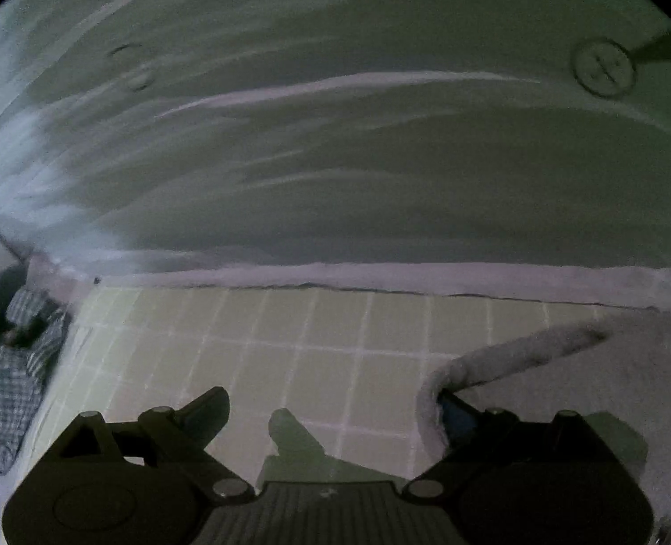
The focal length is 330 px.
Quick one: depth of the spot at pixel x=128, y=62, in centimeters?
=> ~10.5cm.
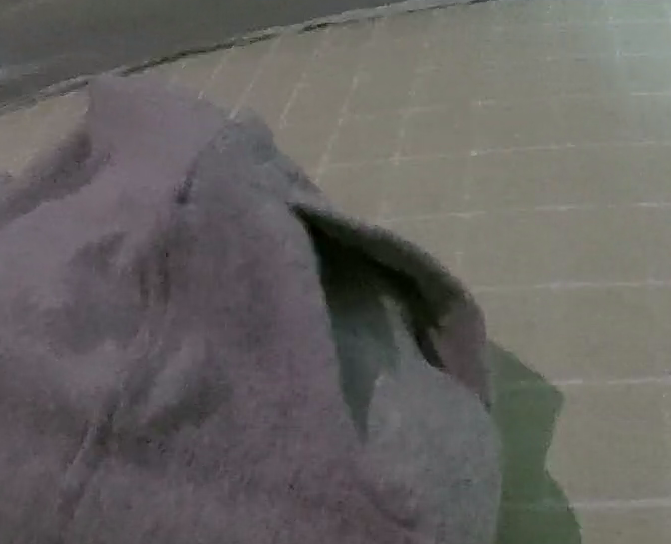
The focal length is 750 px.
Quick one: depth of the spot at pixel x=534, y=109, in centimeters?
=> ~36.5cm.
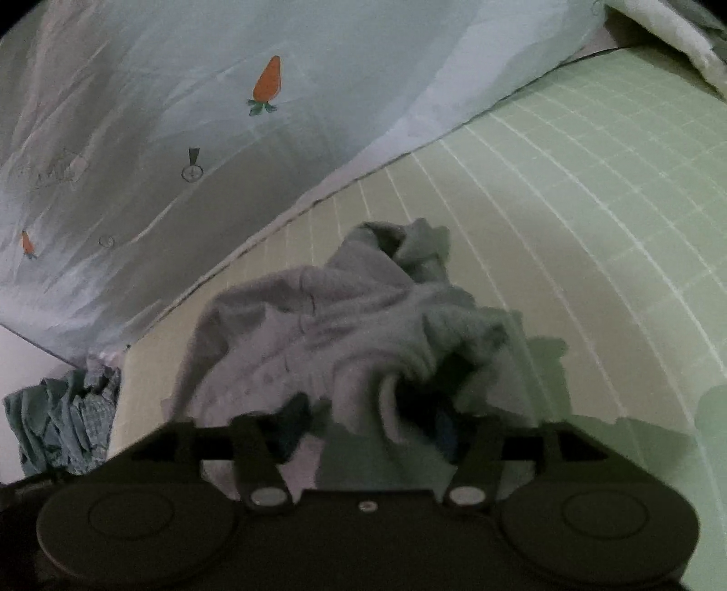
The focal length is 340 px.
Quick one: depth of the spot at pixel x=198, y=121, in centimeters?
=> ~30.1cm.
